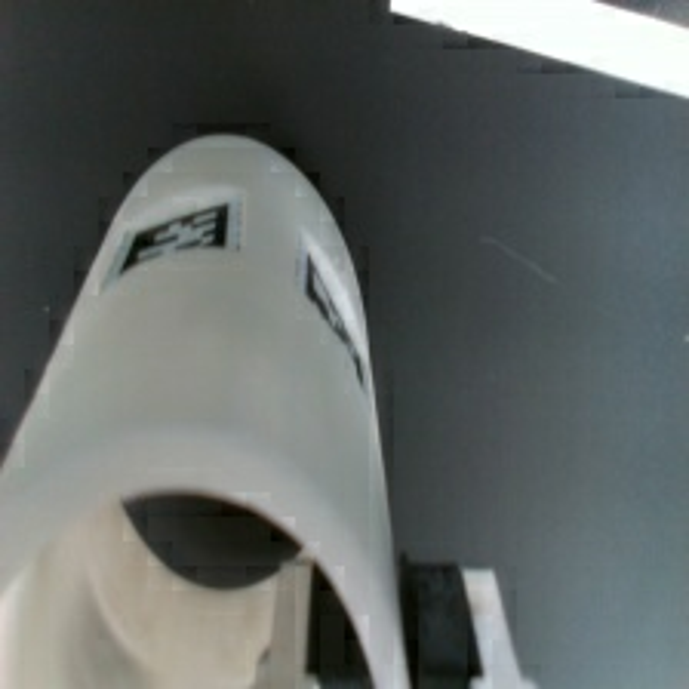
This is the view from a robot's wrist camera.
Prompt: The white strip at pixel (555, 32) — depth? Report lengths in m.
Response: The camera is 0.147 metres from the white strip at pixel (555, 32).

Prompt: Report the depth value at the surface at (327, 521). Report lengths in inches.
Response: It's roughly 2.5 inches from the lens.

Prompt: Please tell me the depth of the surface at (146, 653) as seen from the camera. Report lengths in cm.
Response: 10.9 centimetres from the camera.

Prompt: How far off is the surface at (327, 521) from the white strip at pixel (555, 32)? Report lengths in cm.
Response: My estimate is 12.4 centimetres.

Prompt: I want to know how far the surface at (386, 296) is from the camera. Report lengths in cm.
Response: Maybe 15.8 centimetres.

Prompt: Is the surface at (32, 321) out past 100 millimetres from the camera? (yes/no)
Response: yes

